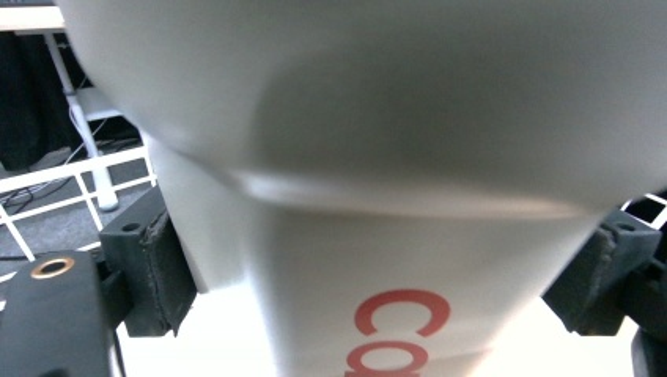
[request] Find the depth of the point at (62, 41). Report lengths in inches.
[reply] I'd say 56.2 in.
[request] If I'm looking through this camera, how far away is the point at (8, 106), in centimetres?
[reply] Roughly 147.7 cm.
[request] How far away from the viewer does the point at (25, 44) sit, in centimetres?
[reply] 142.6 cm.
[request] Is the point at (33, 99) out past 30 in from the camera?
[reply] Yes
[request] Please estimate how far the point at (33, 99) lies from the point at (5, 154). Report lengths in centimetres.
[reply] Close to 27.7 cm.
